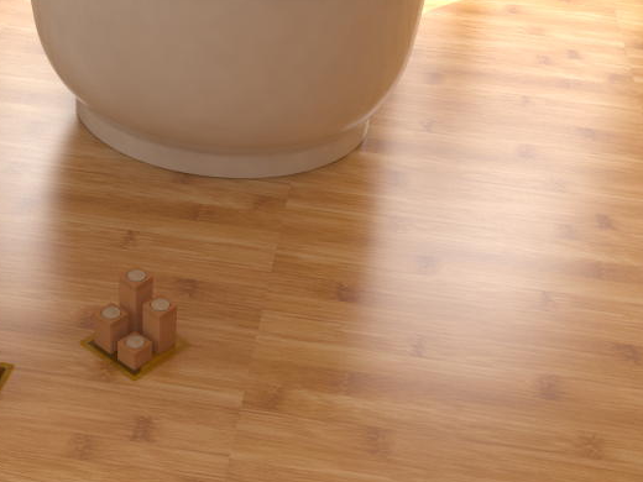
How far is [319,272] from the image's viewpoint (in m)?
2.17

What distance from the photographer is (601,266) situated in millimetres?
2297

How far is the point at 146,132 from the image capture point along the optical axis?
231cm

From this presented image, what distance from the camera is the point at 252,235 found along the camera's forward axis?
2248mm

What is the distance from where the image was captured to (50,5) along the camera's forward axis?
2.20 m

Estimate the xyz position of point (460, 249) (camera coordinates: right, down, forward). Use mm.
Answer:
(285, 18, 2291)

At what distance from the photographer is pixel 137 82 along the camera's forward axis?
7.09 ft

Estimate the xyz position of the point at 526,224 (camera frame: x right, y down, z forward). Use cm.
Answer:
(44, -3, 240)

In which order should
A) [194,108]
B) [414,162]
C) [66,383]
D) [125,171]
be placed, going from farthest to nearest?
[414,162]
[125,171]
[194,108]
[66,383]

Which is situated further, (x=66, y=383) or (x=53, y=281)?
(x=53, y=281)

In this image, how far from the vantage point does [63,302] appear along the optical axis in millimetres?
2005

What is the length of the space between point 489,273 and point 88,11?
938 mm

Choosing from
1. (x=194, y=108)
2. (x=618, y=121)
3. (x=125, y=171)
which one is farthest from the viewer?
(x=618, y=121)

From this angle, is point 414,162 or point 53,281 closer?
point 53,281

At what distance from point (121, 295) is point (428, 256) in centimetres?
67

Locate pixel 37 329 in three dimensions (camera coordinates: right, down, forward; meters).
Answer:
(-0.51, 0.16, 1.93)

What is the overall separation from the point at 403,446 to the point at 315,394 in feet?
0.59

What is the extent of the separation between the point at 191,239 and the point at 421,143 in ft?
2.24

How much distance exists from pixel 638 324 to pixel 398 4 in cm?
77

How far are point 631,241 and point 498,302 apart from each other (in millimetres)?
402

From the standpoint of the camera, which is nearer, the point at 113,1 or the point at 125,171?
the point at 113,1

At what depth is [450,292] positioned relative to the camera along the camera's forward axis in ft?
7.11

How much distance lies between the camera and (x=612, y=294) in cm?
222
